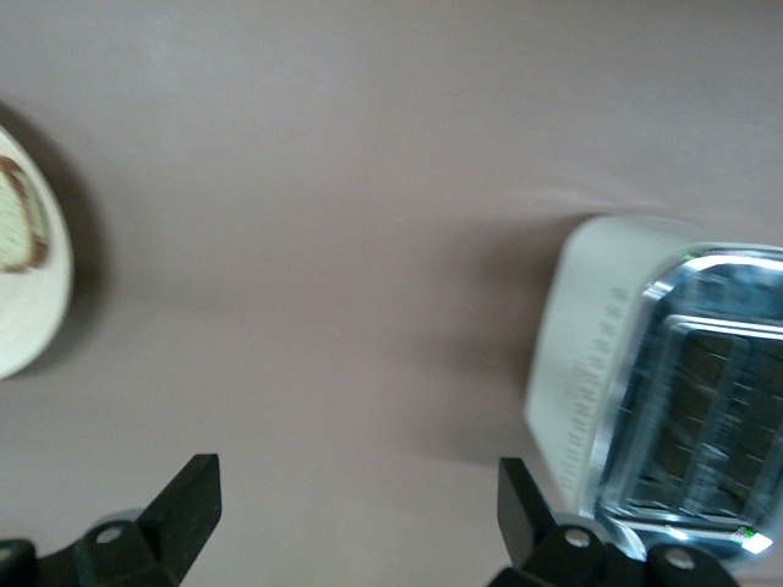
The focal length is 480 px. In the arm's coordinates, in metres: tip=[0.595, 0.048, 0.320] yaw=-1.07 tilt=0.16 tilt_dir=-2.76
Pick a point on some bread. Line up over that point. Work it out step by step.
Bread: at (22, 217)
Spot straight below the gripper: (386, 269)
Gap right in the image ≈ -0.321 m
Gap up in the image ≈ 0.062 m
Image right, in the arm's axes = (cos(yaw), sin(yaw)) = (cos(-1.07), sin(-1.07)) = (0.480, -0.877)
Image up, in the arm's axes = (-sin(yaw), cos(yaw)) = (0.877, 0.480)
Move = gap right * image right + gap up * image up = -0.321 * (0.480, -0.877) + 0.062 * (0.877, 0.480) = (-0.100, 0.311) m
Goal = tip + move = (0.595, 0.048) + (-0.100, 0.311) = (0.495, 0.359) m
Distance to move = sqrt((-0.100)^2 + 0.311^2) = 0.327 m
Lined up to begin with (within 0.02 m)? 0.327 >= 0.02, so no
